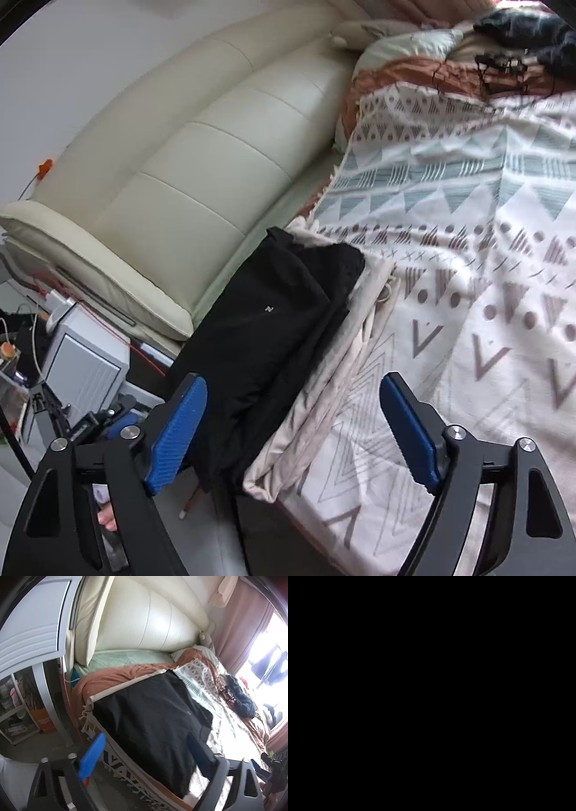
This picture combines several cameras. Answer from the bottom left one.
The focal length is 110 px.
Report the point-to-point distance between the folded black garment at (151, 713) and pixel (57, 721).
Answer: 0.341 m
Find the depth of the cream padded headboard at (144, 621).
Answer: 0.419 m
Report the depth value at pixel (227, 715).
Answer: 0.606 m
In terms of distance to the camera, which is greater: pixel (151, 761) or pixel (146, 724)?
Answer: pixel (146, 724)
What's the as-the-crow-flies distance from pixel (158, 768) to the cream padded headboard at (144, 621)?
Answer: 0.549 m
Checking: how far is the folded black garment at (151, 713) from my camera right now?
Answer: 0.218 m
